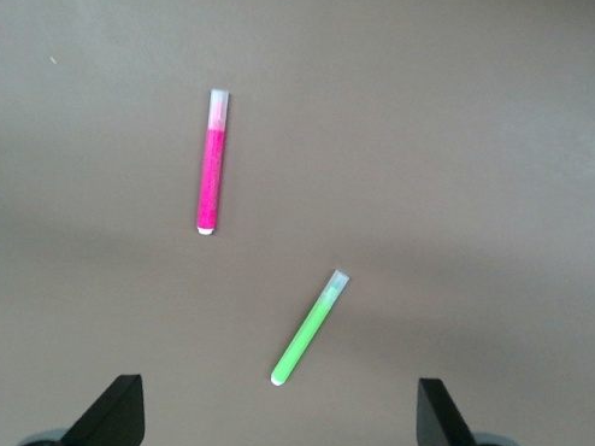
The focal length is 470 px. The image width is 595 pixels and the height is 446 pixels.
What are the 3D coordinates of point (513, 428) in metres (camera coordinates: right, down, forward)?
(0.230, 0.219, 0.485)

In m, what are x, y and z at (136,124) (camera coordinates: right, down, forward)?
(-0.149, -0.091, 0.437)

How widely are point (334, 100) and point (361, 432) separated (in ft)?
1.117

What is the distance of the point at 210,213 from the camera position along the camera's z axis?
0.441 metres

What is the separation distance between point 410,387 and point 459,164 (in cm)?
23.3

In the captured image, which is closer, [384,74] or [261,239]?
[384,74]

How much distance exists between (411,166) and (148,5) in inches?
11.02

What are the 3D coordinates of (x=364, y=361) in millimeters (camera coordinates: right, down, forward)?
(68, 141, 474)

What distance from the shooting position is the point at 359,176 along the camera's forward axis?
0.441m

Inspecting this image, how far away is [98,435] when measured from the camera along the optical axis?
0.120 m

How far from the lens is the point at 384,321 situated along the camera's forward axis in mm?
466

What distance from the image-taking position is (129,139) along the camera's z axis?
1.442 ft

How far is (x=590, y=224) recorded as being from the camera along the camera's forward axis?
17.47 inches

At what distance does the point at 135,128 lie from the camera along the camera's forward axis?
437 mm

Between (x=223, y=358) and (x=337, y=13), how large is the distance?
13.76 inches

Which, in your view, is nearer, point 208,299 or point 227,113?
point 227,113

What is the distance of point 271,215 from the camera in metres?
0.449

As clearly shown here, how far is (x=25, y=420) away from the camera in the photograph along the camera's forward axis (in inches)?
19.43

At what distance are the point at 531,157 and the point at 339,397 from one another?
12.06 inches

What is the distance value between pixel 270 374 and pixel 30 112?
13.39 inches

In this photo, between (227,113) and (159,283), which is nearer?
(227,113)
